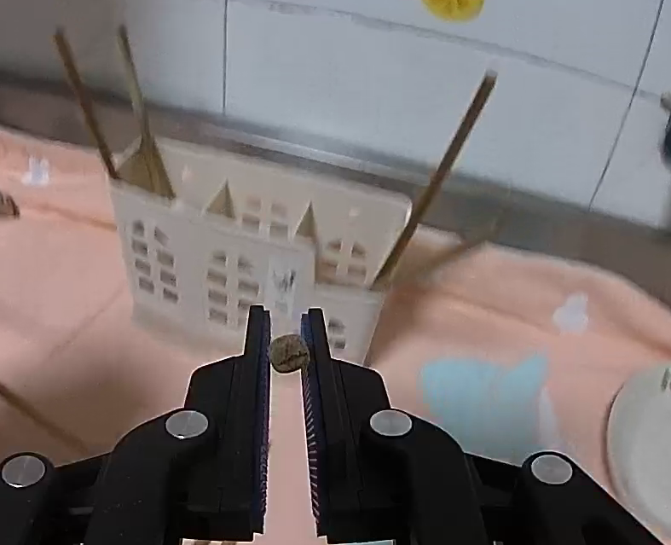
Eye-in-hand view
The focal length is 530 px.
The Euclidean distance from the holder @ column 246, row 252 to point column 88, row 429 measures 7.0 in.
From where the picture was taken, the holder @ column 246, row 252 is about 12.4 in away.
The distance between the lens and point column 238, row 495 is 2.7 in.
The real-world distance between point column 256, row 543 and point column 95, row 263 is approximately 11.4 in.
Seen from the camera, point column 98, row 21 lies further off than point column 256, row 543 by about 4.2 in.
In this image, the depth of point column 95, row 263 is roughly 17.6 in.
